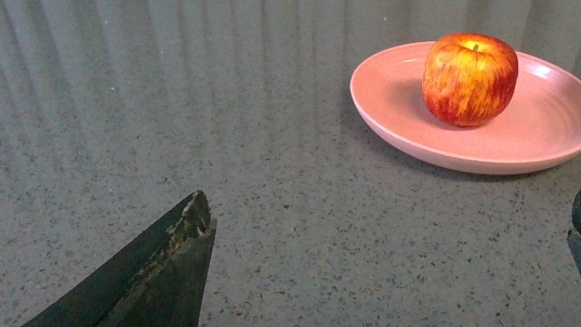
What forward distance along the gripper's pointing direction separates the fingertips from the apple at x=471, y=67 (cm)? 20 cm
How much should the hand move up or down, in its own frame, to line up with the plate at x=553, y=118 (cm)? Down: 11 cm
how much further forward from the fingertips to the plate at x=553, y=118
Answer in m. 0.22 m
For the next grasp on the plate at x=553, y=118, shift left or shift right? Right
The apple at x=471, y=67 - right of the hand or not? Yes
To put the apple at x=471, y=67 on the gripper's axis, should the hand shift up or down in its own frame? Down
